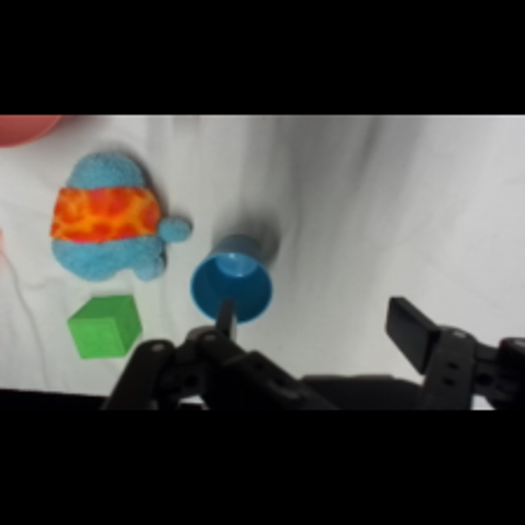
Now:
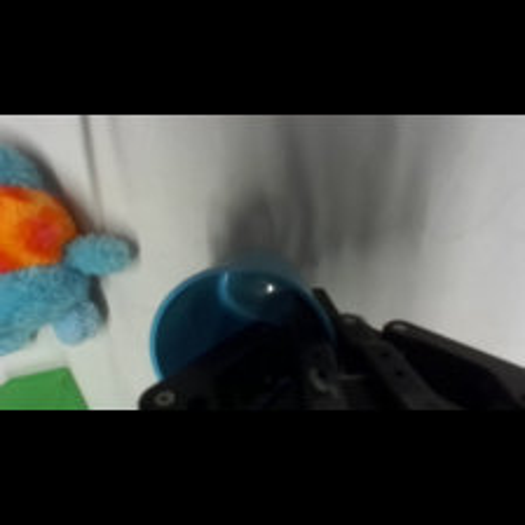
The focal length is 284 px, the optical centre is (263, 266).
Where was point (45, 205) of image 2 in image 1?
[151, 199]
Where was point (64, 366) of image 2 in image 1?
[130, 294]
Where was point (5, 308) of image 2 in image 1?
[129, 256]
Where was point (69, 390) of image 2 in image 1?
[132, 309]
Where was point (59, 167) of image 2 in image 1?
[152, 172]
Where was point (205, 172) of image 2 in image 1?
[242, 189]
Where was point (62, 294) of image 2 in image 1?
[153, 251]
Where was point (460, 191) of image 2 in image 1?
[387, 223]
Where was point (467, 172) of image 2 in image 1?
[392, 213]
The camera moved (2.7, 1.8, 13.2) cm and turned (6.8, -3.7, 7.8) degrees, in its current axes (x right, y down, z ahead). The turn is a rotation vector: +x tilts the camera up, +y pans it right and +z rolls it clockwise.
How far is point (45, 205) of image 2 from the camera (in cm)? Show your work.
Match in image 1: (151, 199)
Lens distortion: small
With the camera's turn undone = (151, 199) rotated by (-6.8, 3.7, -7.8) degrees = (168, 249)
Disparity in x = 168 - 45 = 123 px
Pixels from centre = 168 - 263 = -95 px
Depth = (focal length × move right - pixels from centre × move ahead) / disparity = (284 × 2.7 - (-95) × 13.2) / 123 = (766.8 - (-1254)) / 123 = 2020.8 / 123 = 16.4 cm
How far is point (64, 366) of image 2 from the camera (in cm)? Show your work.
Match in image 1: (130, 294)
Lens distortion: small
With the camera's turn undone = (130, 294) rotated by (-6.8, 3.7, -7.8) degrees = (156, 344)
Disparity in x = 156 - 64 = 92 px
Pixels from centre = 156 - 263 = -107 px
Depth = (focal length × move right - pixels from centre × move ahead) / disparity = (284 × 2.7 - (-107) × 13.2) / 92 = (766.8 - (-1412.4)) / 92 = 2179.2 / 92 = 23.7 cm
